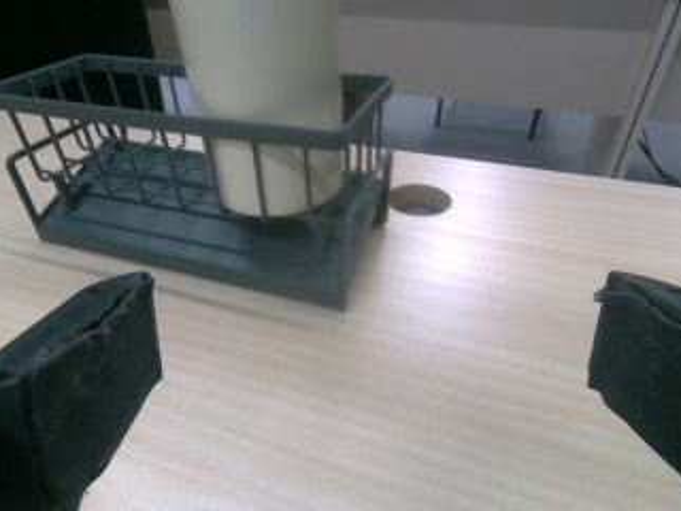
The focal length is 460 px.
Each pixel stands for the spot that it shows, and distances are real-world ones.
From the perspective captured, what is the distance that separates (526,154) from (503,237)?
70.34 inches

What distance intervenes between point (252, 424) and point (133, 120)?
0.164m

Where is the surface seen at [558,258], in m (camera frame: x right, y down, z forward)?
(0.142, 0.002, 0.304)

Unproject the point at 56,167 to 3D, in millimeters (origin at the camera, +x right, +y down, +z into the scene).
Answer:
(-260, -81, 415)

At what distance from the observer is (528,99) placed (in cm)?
142.3

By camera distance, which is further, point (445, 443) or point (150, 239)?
point (150, 239)

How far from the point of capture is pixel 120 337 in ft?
0.241

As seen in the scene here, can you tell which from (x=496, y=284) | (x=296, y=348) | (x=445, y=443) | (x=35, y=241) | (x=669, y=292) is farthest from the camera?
(x=35, y=241)

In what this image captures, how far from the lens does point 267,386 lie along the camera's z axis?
0.724 ft

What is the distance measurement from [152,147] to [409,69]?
1.316 metres

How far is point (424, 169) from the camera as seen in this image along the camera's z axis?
41.2 cm

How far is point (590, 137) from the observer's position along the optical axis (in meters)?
1.799

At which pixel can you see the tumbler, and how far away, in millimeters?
(267,96), 214 millimeters

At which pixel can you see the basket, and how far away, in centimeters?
(198, 241), 28.9 centimeters

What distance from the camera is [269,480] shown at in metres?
0.185

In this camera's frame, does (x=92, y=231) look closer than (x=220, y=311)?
No

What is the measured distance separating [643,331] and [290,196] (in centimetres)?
19.0

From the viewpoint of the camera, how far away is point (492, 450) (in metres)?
0.195

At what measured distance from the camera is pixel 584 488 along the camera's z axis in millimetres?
182
